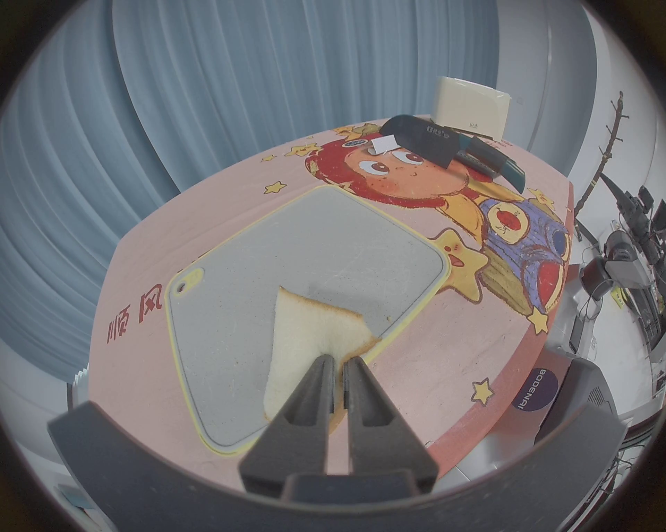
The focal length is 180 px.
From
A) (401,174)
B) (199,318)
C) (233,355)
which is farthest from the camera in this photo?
(401,174)

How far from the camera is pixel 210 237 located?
0.710ft

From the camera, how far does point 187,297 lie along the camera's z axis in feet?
0.529

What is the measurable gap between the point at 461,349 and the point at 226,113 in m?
1.069

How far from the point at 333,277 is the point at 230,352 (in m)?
0.106

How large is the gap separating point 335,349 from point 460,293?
119 millimetres

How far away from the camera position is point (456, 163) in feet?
0.865

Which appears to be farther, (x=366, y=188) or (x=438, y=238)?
(x=366, y=188)

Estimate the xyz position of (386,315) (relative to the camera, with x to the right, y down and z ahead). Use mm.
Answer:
(40, 38, 130)

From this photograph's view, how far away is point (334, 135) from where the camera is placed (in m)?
0.401

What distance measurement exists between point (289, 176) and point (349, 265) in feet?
0.709

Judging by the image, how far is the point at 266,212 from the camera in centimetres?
22.9

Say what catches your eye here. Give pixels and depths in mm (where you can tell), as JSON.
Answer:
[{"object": "toaster", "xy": [472, 108]}, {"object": "knife", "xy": [452, 141], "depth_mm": 215}, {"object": "cutting board", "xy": [333, 249], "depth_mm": 172}]

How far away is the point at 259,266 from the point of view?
171 millimetres

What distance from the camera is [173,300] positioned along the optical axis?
0.162 metres

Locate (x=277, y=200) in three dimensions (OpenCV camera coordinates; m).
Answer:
(-0.078, -0.092, 0.241)

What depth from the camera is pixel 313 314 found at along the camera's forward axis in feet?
0.318
